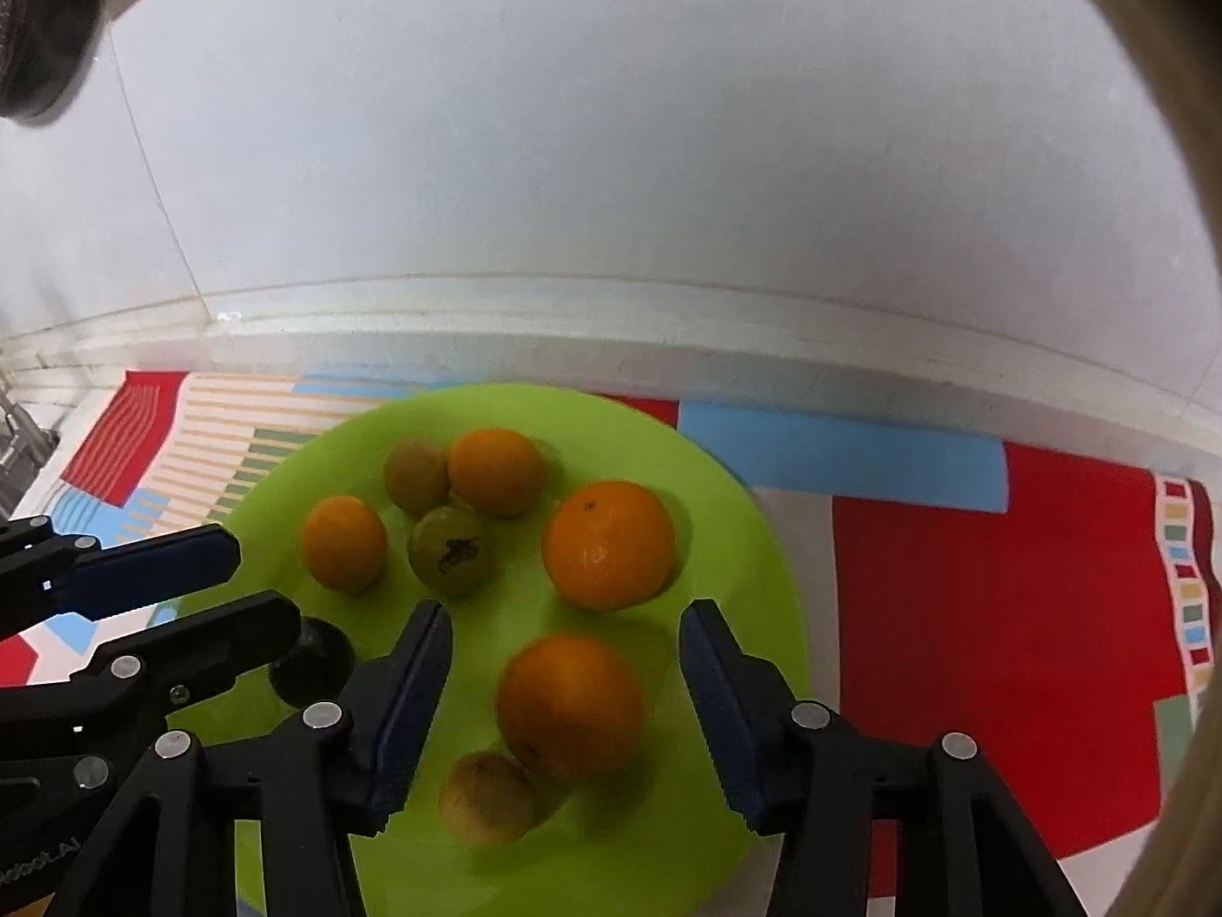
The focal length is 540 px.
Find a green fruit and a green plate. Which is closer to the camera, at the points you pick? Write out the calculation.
Green fruit: pixel (449, 546), depth ~ 16.4 cm
Green plate: pixel (637, 849), depth ~ 11.2 cm
Comparison: 11.2 < 16.4
Closer to the camera: green plate
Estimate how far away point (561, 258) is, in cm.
20.2
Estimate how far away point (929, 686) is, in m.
0.139
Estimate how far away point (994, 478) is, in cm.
17.9
